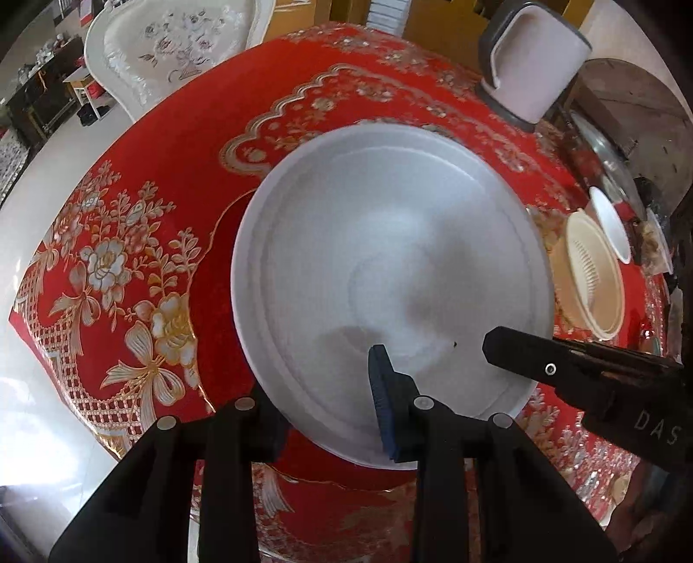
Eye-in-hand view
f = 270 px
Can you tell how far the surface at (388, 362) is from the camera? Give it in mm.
102 mm
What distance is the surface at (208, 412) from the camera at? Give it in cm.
14.9 cm
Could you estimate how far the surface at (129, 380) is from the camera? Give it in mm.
145 mm
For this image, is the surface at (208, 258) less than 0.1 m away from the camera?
nope
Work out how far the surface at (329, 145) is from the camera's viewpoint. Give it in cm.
10.7 cm
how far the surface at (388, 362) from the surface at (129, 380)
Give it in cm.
18.2 cm
